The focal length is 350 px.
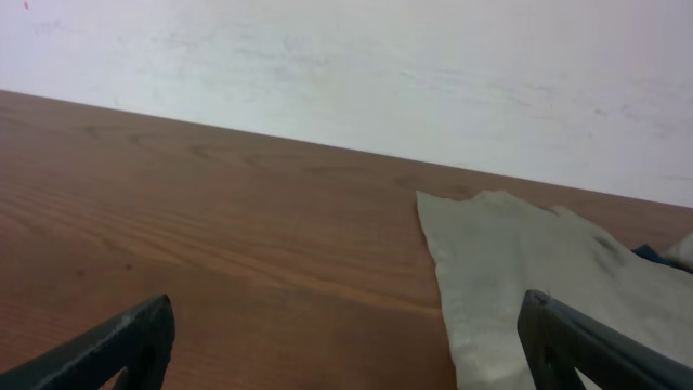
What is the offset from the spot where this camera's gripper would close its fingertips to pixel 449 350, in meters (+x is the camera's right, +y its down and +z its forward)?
(0.088, 0.095, 0.194)

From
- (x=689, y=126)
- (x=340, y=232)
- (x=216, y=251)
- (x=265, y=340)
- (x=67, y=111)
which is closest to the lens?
(x=265, y=340)

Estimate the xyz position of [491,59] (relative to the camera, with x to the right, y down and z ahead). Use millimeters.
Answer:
(217, -198, 514)

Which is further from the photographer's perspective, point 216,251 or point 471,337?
point 216,251

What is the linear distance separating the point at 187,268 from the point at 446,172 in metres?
0.418

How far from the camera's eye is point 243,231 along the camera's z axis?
0.395 m

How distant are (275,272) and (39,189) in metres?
0.325

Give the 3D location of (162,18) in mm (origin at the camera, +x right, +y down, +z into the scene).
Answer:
(-301, -291, 581)

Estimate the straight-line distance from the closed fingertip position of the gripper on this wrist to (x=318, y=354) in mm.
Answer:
202

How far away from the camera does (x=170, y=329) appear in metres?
0.095

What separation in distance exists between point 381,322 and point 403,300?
35mm

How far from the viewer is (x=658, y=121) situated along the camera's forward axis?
1.665ft

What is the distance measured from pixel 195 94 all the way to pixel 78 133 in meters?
0.195

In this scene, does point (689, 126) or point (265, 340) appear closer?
point (265, 340)

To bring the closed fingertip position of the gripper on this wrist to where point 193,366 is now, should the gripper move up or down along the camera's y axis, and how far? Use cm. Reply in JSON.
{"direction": "down", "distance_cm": 9.2}

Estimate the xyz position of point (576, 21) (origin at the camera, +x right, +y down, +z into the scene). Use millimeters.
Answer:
(316, -234, 471)

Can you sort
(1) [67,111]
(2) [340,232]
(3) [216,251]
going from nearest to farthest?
(3) [216,251] → (2) [340,232] → (1) [67,111]

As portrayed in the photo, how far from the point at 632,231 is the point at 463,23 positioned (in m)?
0.373

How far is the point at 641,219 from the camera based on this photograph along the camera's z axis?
20.18 inches

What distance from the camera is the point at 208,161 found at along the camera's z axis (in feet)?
1.745

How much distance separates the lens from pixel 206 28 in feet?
1.890

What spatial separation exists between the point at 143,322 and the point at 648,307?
43.2 cm

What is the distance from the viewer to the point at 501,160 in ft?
1.906

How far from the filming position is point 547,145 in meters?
0.555

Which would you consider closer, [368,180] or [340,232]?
[340,232]

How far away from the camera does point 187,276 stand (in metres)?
0.329

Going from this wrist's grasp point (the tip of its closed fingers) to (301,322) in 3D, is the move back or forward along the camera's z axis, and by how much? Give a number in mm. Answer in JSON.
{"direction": "forward", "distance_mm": 204}
